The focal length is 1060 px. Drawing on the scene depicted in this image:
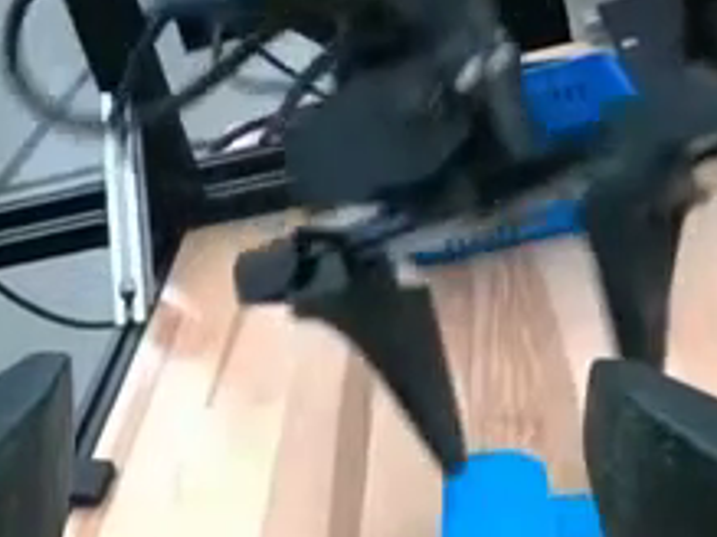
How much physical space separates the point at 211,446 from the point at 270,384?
0.161 feet

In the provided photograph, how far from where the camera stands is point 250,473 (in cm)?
48.7

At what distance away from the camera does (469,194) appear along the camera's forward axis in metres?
0.363

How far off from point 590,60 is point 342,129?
0.335 metres

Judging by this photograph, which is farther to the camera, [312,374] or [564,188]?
[312,374]

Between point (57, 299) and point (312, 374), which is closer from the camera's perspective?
point (312, 374)

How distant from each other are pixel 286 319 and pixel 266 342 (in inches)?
0.85

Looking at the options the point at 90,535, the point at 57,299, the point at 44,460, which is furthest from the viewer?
the point at 57,299

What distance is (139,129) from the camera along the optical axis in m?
0.689

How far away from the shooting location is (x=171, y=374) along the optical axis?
22.69 inches

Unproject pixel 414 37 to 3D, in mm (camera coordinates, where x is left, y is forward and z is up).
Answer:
(-18, 359, 78)

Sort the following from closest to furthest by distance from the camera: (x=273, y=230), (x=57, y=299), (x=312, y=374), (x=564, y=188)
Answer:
(x=564, y=188)
(x=312, y=374)
(x=273, y=230)
(x=57, y=299)

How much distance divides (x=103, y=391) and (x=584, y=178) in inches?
12.90

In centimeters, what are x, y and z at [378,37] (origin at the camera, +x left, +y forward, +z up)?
(-0.6, 36.4, 7.9)

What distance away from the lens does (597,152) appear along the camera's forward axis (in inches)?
13.16

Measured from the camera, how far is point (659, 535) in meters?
0.096

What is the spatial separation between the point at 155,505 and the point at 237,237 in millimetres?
255

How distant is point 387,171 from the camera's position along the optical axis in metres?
0.339

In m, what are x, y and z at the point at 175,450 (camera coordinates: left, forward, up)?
(0.090, 0.516, -0.088)

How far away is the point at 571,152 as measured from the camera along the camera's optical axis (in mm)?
356

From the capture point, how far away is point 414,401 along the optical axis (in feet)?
1.265

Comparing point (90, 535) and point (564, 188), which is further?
point (90, 535)

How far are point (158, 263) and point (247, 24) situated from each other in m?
0.387
